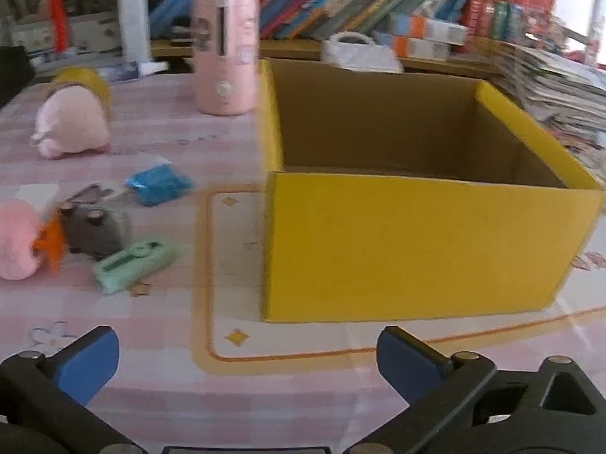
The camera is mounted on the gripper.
[request] Which is the smaller object in reality, the mint green gadget @ (132, 264) or the pink cylinder @ (225, 51)?
[reply] the mint green gadget
[request] Please state how far the pink cylinder @ (225, 51) has to travel left/right, up/down and forward/back, in directions relative to the camera, to get to the empty yellow cardboard box @ (426, 244).
[reply] right: 13.6 cm / down: 23.1 cm / back: 25.1 cm
[request] Is the pink plush @ (1, 239) farther from the camera than the pink cylinder @ (225, 51)? Answer farther if so, closer if not.
[reply] closer
[request] Looking from the pink cylinder @ (225, 51) in the image, is the dark grey toy @ (95, 225) up or down?
[reply] down
[request] Which direction, right or left, gets the pink plush @ (1, 239) over to the mint green gadget @ (132, 264)?
[reply] right
[request] The pink plush @ (1, 239) doesn't move. Which way, right or left, does the blue packet @ (158, 183) need to travel in the image to reach it?
[reply] left
[request] in the photo, does the blue packet @ (158, 183) have to go down or up to get to the pink cylinder @ (225, 51)?
[reply] up
